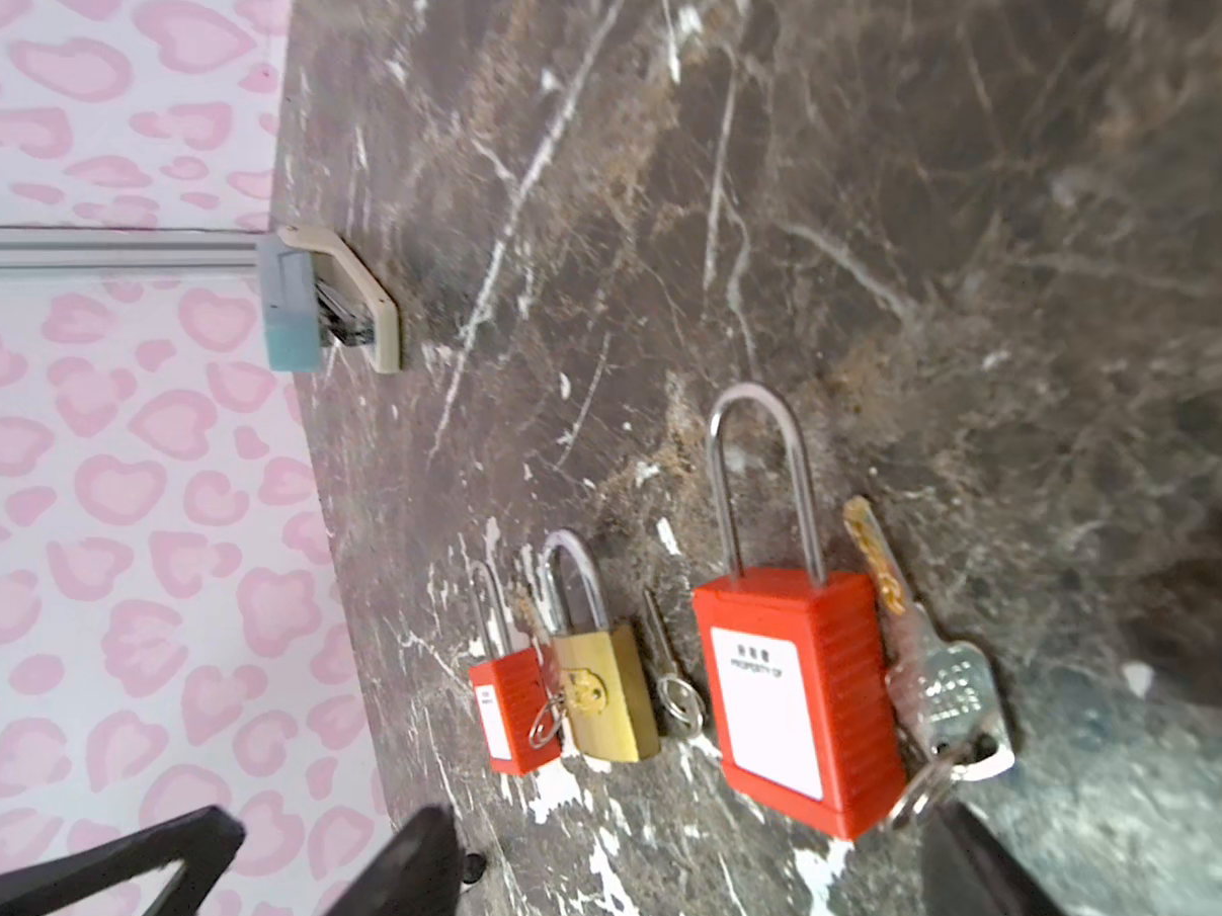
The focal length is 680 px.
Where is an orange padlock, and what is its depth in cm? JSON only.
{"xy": [795, 658], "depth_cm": 13.5}
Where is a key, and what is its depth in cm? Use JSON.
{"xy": [944, 695], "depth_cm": 12.9}
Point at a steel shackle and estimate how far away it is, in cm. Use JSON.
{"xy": [740, 392], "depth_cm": 14.7}
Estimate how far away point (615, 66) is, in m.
0.18
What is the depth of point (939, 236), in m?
0.12
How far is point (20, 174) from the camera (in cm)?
60.1
